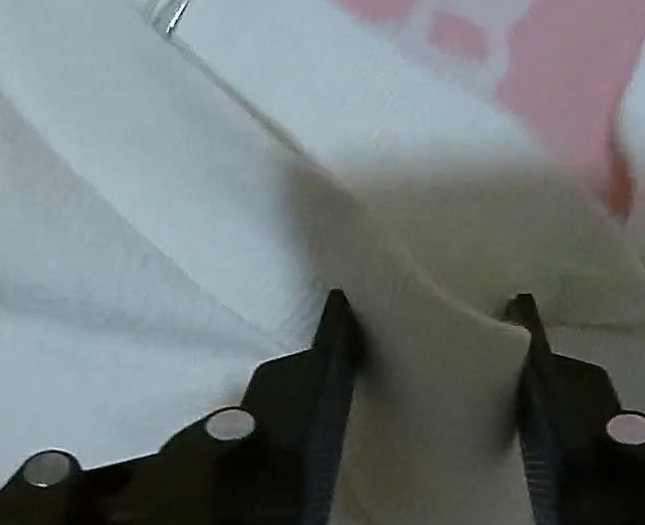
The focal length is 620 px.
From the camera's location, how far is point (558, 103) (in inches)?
7.12

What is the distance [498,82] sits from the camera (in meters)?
0.19

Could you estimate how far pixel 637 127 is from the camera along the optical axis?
0.17 metres

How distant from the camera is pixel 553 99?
181mm
